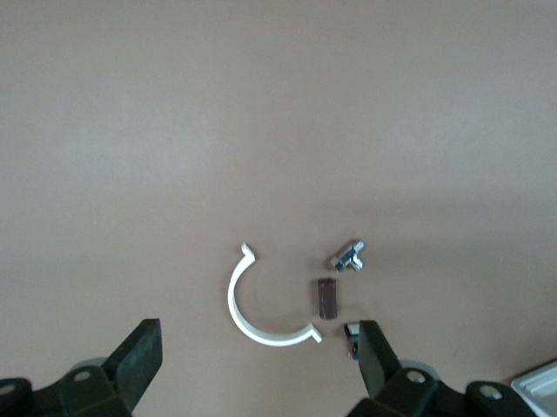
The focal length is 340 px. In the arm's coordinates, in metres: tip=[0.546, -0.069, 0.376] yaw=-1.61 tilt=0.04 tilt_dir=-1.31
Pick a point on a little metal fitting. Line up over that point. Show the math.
Little metal fitting: pixel (349, 258)
Going straight down, the gripper lands at: (266, 233)
Offset right in the picture ≈ 0.131 m
Offset up in the picture ≈ -0.042 m
Picture right, in the arm's axes = (cos(yaw), sin(yaw)) = (cos(-1.61), sin(-1.61)) = (-0.039, -0.999)
Picture up, in the arm's axes = (-sin(yaw), cos(yaw)) = (0.999, -0.039)
Move = offset right * picture right + offset up * picture up = 0.131 * (-0.039, -0.999) + (-0.042) * (0.999, -0.039) = (-0.047, -0.129) m
Goal = tip + move = (0.546, -0.069) + (-0.047, -0.129) = (0.499, -0.198) m
Distance to move = sqrt((-0.047)^2 + (-0.129)^2) = 0.137 m
Lined up before moving (within 0.02 m)? 0.137 >= 0.02, so no
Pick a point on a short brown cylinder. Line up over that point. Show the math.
Short brown cylinder: pixel (327, 284)
Going straight down, the gripper lands at: (266, 233)
Offset right in the picture ≈ 0.096 m
Offset up in the picture ≈ -0.084 m
Picture right, in the arm's axes = (cos(yaw), sin(yaw)) = (cos(-1.61), sin(-1.61)) = (-0.039, -0.999)
Picture up, in the arm's axes = (-sin(yaw), cos(yaw)) = (0.999, -0.039)
Move = offset right * picture right + offset up * picture up = 0.096 * (-0.039, -0.999) + (-0.084) * (0.999, -0.039) = (-0.088, -0.093) m
Goal = tip + move = (0.546, -0.069) + (-0.088, -0.093) = (0.458, -0.162) m
Distance to move = sqrt((-0.088)^2 + (-0.093)^2) = 0.128 m
Lined up before moving (within 0.02 m)? 0.128 >= 0.02, so no
